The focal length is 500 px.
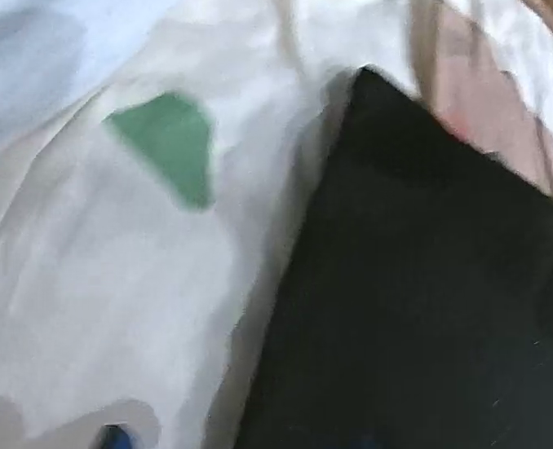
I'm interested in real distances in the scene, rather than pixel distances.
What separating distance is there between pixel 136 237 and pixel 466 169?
0.173m

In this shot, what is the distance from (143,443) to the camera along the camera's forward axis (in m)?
0.166

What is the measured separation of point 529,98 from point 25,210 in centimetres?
33.0

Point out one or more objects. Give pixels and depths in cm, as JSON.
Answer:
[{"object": "folded garment", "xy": [449, 415], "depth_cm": 20.6}, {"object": "patterned bed", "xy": [1, 252], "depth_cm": 16.9}]

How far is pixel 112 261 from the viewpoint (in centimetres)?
18.4

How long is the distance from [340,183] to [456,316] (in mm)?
82

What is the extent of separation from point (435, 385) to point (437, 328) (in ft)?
0.085

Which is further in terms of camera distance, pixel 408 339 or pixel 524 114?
pixel 524 114

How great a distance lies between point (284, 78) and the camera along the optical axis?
0.240 metres

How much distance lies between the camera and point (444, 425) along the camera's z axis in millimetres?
203

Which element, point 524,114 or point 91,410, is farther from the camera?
point 524,114

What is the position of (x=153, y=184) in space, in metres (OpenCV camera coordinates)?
(-0.049, -0.017, 0.200)

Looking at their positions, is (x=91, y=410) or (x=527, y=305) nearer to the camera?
(x=91, y=410)

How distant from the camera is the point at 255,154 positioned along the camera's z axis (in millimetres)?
222

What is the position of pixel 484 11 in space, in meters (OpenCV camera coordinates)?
(0.157, -0.167, 0.336)

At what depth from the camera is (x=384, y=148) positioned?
23.7cm

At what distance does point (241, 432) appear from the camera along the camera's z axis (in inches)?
6.98

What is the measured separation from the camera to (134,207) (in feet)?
0.638
